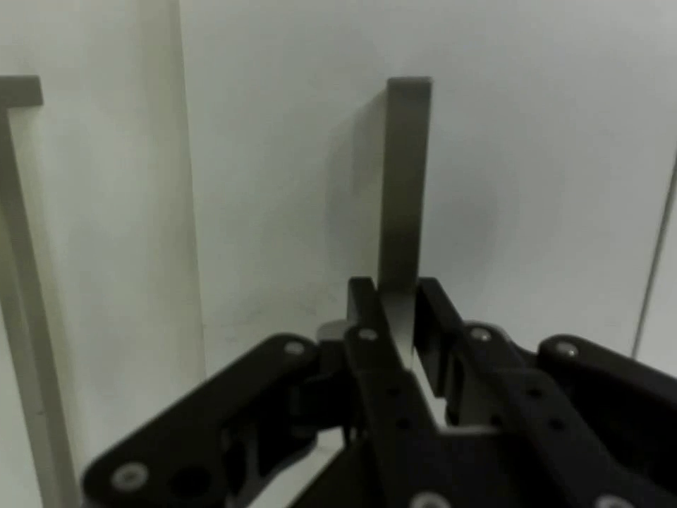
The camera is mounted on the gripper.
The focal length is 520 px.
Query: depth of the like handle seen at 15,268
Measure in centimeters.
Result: 22.7
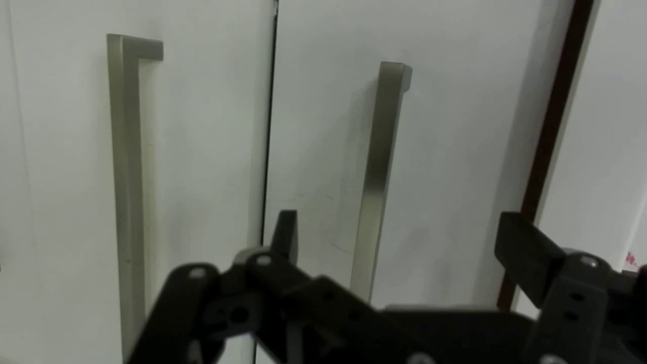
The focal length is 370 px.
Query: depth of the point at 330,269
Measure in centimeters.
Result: 26.5
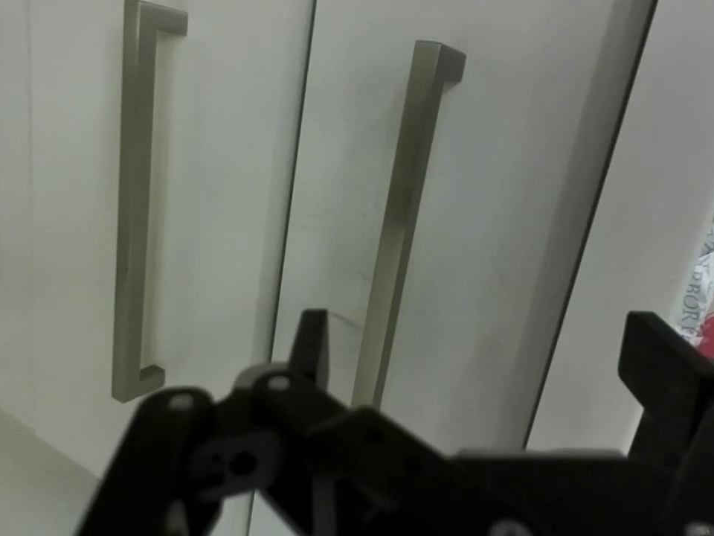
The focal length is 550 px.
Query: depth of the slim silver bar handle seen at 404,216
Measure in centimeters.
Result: 25.5
